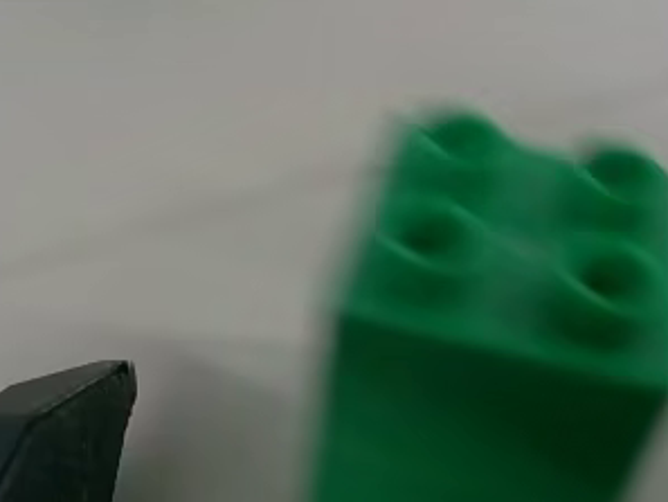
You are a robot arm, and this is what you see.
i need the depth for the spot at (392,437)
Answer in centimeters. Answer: 9 centimeters
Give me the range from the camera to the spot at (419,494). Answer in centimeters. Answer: 9 centimeters
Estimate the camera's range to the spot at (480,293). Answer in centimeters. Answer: 8 centimeters
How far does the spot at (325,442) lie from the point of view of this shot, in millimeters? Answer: 93 millimeters
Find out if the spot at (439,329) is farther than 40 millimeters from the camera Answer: yep
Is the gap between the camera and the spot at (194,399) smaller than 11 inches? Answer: yep
